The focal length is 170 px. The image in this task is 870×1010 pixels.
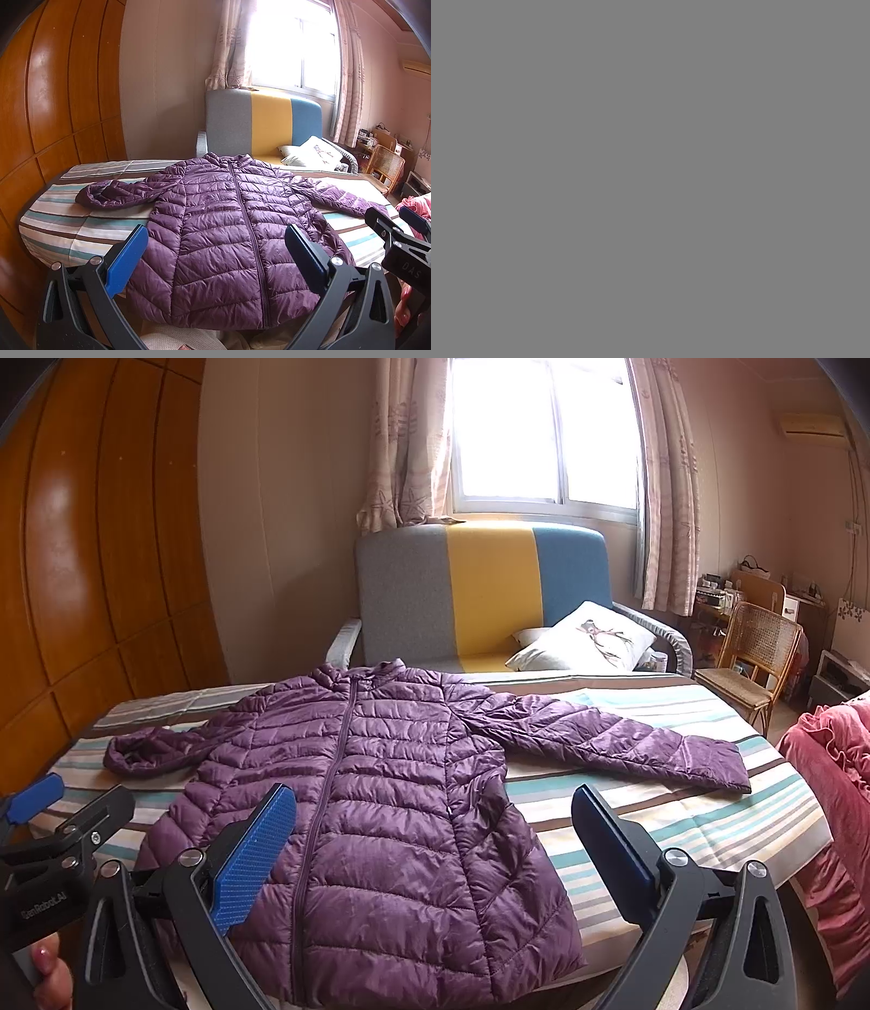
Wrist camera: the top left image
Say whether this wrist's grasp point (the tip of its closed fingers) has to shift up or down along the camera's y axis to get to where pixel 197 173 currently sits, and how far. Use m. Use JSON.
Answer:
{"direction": "up", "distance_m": 0.060}

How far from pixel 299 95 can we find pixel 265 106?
609mm

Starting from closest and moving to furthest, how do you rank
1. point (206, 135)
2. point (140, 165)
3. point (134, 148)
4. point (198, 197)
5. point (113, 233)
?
point (113, 233), point (198, 197), point (140, 165), point (206, 135), point (134, 148)

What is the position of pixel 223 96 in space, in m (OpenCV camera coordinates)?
(0.077, -0.700, 1.227)

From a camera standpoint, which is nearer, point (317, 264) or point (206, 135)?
point (317, 264)

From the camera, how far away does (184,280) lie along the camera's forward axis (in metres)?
0.24

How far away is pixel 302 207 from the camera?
41.9 cm

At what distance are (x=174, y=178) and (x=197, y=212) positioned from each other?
0.604 feet

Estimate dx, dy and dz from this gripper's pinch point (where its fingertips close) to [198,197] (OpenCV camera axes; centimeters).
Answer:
(-4.5, 1.1, 32.0)

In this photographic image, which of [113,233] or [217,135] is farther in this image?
[217,135]

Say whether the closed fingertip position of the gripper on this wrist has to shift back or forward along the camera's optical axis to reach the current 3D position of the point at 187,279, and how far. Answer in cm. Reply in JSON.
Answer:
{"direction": "forward", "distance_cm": 10.6}

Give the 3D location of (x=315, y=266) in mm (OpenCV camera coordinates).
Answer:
(53, 45, 66)

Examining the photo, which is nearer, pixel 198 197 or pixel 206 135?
pixel 198 197

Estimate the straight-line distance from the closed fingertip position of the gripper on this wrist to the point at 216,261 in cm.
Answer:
17.2

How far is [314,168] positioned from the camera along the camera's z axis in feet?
2.23

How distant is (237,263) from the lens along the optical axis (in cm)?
25.8

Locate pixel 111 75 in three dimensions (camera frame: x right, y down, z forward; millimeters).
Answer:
(-1051, -1071, 1163)

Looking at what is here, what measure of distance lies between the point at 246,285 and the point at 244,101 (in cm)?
132.2

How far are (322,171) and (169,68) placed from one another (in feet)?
5.21

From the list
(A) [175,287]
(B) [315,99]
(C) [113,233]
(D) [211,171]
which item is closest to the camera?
(A) [175,287]

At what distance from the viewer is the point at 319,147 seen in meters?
1.02

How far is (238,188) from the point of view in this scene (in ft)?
1.64

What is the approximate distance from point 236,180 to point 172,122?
1332 millimetres

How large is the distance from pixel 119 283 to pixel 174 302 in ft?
0.66

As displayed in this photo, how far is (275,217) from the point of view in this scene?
36.7 cm

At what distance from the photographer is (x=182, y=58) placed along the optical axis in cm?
125.4

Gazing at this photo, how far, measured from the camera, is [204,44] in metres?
1.17
